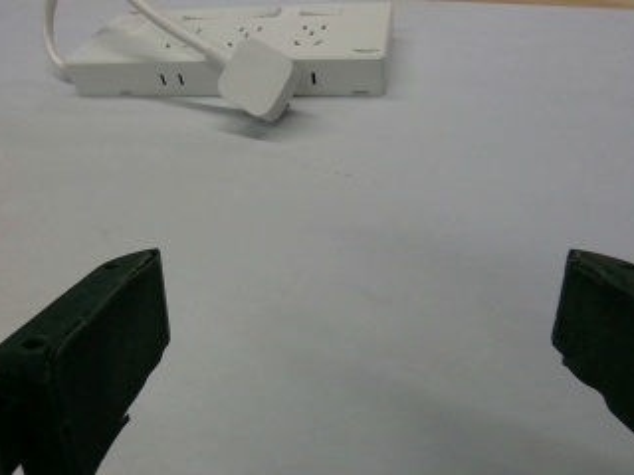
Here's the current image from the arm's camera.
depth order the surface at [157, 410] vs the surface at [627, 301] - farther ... The surface at [157, 410].
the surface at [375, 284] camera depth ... 16.4 centimeters.
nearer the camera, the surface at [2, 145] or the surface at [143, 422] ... The surface at [143, 422].
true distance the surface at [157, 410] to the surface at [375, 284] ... 8.7 centimeters.
